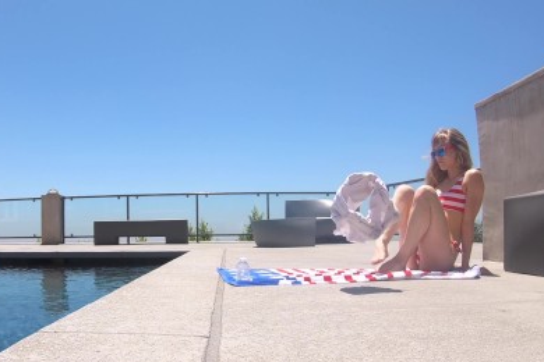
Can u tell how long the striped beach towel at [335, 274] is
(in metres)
1.510 metres
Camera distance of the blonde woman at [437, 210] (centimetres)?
312.2 centimetres
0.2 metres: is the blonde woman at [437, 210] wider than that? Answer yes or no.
yes
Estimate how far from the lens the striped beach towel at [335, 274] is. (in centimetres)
342.9 centimetres
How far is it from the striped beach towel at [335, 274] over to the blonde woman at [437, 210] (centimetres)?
67.8 centimetres
